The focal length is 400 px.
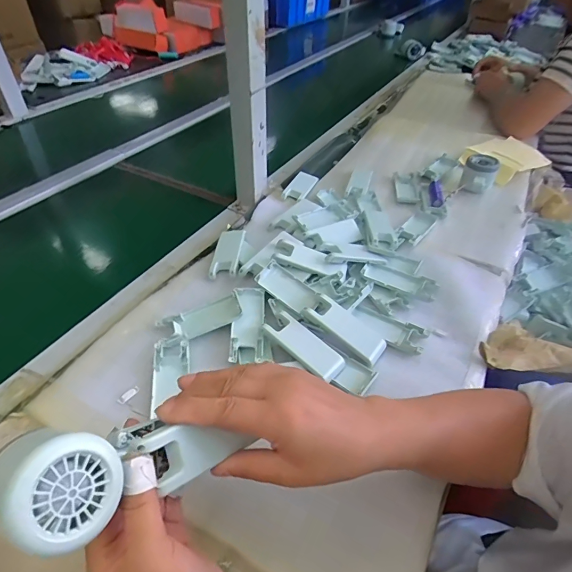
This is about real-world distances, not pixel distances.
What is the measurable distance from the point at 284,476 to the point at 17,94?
1.076 m

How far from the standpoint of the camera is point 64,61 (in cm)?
121.0

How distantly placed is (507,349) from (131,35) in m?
1.608

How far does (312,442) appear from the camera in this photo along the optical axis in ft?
0.820

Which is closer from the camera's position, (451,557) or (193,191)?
(451,557)

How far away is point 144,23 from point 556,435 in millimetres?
1682

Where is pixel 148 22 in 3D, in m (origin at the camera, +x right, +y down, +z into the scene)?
(-0.486, -0.936, 1.407)

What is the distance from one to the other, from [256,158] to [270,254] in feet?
0.630

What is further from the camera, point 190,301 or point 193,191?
point 193,191

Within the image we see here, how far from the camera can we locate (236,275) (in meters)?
0.535

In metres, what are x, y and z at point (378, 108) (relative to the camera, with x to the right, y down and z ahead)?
(0.237, -0.454, 1.014)

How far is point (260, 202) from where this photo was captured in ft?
2.263

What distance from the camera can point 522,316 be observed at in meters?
0.622

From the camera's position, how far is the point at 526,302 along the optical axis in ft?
1.998

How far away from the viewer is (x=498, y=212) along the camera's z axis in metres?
0.683

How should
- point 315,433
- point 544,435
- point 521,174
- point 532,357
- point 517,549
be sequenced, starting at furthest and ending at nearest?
point 521,174 → point 532,357 → point 517,549 → point 544,435 → point 315,433

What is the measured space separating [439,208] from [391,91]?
582mm

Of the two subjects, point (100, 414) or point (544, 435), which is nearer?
point (544, 435)

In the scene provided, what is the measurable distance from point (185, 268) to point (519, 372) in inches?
17.43

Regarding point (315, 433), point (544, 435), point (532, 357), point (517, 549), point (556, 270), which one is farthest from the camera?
point (556, 270)

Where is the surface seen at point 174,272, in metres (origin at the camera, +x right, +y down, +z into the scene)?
(-0.159, -0.019, 0.565)

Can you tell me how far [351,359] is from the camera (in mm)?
453

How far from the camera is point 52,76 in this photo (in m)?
1.139
